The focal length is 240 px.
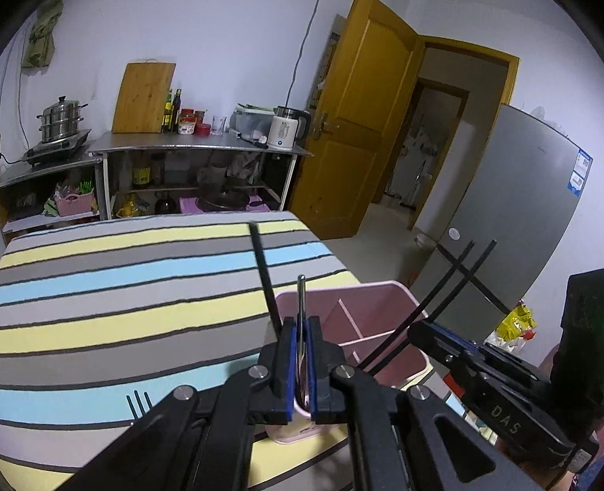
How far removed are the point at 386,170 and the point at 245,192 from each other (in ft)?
7.736

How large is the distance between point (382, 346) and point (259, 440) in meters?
0.160

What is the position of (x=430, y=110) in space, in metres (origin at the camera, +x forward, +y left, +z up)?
(2.716, -1.826, 1.952)

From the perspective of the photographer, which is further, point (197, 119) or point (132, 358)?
point (197, 119)

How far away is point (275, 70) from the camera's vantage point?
127.5 centimetres

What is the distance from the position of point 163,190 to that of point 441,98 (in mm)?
3302

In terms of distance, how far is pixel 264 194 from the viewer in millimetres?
1582

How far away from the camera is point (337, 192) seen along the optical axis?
1.743 metres

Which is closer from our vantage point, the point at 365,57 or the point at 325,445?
the point at 325,445

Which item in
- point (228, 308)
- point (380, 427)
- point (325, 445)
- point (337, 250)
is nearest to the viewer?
point (380, 427)

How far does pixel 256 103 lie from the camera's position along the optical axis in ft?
4.469

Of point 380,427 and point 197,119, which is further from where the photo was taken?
point 197,119

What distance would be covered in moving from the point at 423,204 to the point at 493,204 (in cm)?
209.5

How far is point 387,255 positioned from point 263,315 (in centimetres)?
196.6

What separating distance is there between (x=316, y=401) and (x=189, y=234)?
1.458 feet

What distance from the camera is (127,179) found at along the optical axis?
106.0cm

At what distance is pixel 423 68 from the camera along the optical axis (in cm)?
216.4

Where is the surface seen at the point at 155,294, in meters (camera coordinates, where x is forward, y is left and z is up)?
(0.300, 0.212, -0.068)

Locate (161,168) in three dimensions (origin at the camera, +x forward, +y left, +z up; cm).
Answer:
(117.8, 80.2, 45.4)

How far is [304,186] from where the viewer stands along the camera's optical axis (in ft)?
5.057

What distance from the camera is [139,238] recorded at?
385 millimetres

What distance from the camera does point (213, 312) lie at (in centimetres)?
31.0

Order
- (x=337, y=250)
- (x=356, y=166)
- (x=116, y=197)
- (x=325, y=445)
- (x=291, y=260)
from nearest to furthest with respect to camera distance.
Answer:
(x=325, y=445)
(x=291, y=260)
(x=116, y=197)
(x=356, y=166)
(x=337, y=250)
